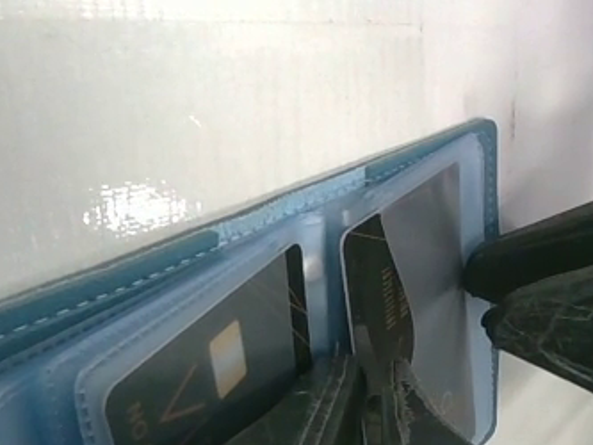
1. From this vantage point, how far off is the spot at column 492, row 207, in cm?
19.5 cm.
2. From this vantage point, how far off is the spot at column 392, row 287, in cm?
15.5 cm.
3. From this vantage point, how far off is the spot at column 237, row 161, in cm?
12.6 cm.
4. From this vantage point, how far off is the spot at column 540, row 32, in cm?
20.6 cm.
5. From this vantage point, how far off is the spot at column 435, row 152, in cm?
16.9 cm.
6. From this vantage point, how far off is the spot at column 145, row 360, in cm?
10.3 cm.
